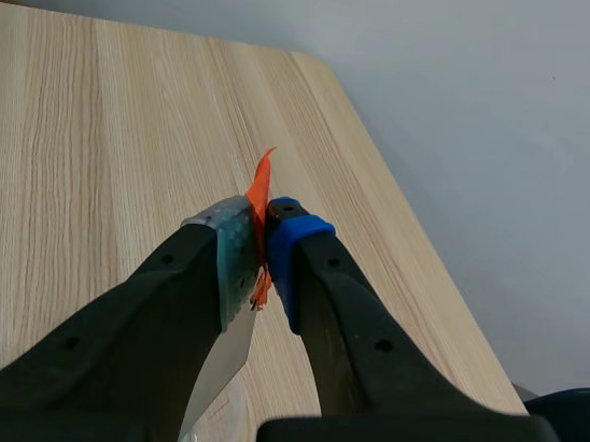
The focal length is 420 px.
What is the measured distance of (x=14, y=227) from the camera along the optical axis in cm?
38.0

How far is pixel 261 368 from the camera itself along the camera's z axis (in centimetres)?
38.6

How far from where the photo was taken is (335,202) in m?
0.553

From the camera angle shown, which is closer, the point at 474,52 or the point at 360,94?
the point at 474,52

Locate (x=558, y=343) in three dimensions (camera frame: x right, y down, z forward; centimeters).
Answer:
(70.8, 33.0, 111.9)

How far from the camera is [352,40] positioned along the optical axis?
72.7cm

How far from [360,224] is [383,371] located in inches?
19.28

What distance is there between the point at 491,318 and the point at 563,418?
0.694 m

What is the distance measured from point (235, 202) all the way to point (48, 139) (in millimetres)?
419

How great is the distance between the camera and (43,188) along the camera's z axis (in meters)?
0.413

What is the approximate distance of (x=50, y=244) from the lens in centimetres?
38.3

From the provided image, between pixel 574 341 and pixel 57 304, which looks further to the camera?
pixel 574 341

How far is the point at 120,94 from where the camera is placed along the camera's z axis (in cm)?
52.8

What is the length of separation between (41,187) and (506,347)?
1.218 m

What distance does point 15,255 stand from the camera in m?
0.366

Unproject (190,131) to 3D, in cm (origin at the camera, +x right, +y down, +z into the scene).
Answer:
(-13.3, -11.4, 53.4)

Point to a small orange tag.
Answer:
(262,187)
